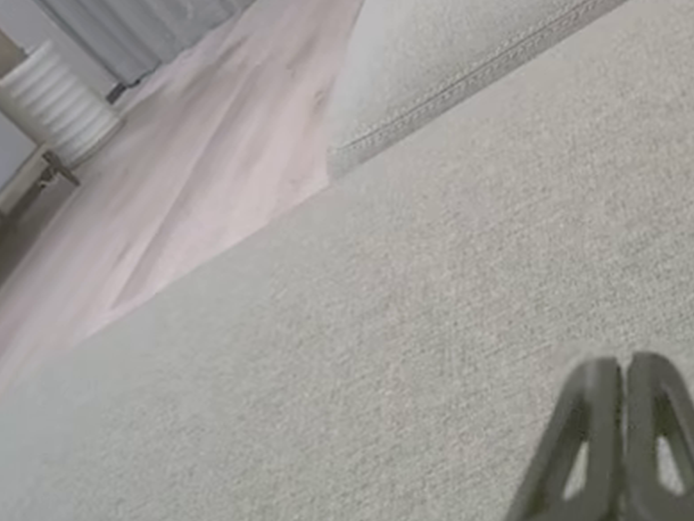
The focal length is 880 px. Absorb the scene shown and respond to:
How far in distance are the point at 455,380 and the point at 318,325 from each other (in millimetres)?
87

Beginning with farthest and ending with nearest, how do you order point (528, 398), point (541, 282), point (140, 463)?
point (140, 463) → point (541, 282) → point (528, 398)

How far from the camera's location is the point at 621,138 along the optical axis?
267 millimetres

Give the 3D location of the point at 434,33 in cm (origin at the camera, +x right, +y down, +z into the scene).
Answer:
(6.0, -15.5, 62.2)

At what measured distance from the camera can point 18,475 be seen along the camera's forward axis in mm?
408

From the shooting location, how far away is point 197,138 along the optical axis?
2663 mm

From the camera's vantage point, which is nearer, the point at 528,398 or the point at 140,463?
the point at 528,398

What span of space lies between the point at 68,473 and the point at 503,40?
36.2cm

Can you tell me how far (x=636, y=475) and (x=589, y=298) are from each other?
145 millimetres

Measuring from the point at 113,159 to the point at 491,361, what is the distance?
3098mm

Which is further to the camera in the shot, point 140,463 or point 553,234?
point 140,463

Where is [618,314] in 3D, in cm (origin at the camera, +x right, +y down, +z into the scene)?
(6.4, 1.3, 20.7)

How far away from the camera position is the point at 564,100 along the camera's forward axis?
0.323 meters

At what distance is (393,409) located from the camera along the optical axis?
0.796 feet

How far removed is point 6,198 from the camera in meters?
2.996

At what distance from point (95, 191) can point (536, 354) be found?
2923 mm

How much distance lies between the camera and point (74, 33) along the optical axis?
13.492 ft

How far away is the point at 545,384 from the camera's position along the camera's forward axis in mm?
207

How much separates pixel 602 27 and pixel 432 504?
0.249 meters

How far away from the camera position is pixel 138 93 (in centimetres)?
395.2

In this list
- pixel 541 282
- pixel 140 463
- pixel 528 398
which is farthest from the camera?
pixel 140 463

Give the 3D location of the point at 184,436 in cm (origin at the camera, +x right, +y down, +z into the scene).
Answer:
(-5.2, 5.9, 31.9)

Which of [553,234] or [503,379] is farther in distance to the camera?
[553,234]
